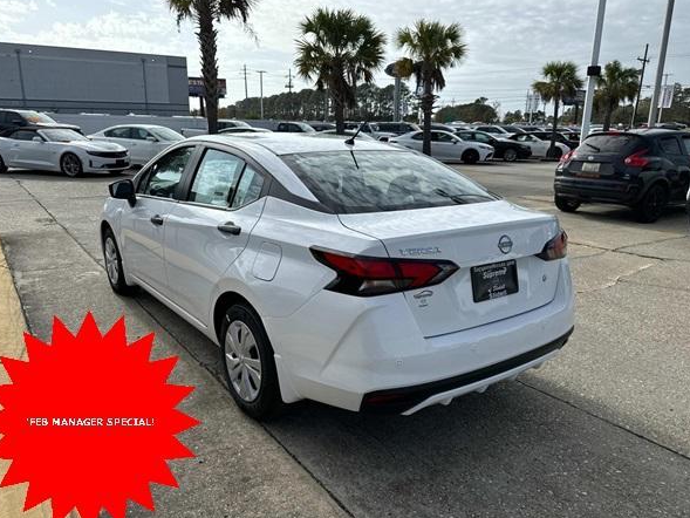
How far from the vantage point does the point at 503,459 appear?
8.99ft

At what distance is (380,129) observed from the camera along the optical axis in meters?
27.9

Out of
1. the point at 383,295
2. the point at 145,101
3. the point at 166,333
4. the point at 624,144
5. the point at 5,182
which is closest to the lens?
the point at 383,295

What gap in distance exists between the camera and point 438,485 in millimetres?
2527

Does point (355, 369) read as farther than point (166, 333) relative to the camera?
No

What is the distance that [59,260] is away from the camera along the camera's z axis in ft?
20.6

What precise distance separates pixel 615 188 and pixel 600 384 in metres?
6.80

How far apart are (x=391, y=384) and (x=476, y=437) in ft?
2.85

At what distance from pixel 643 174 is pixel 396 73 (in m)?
17.6

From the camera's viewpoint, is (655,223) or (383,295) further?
(655,223)

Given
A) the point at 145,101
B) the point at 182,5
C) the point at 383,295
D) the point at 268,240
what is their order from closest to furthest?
the point at 383,295 → the point at 268,240 → the point at 182,5 → the point at 145,101

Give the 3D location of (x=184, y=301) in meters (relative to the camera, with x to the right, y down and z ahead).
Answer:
(-1.08, 0.29, 3.68)

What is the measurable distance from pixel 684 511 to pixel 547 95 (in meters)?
35.7

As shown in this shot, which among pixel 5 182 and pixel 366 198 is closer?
pixel 366 198

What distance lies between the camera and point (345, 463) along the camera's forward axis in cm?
269

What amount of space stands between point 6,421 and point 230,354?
1257 mm

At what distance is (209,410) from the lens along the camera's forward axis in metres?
3.16

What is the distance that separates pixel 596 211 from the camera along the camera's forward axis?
35.7 ft

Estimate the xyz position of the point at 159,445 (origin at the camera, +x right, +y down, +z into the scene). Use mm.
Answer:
(-971, 980, 2845)

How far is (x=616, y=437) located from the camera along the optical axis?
2.95 meters

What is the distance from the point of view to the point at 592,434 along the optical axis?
9.79 feet

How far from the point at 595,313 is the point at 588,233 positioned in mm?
4106

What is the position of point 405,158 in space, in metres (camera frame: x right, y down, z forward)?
(0.41, -0.67, 3.66)
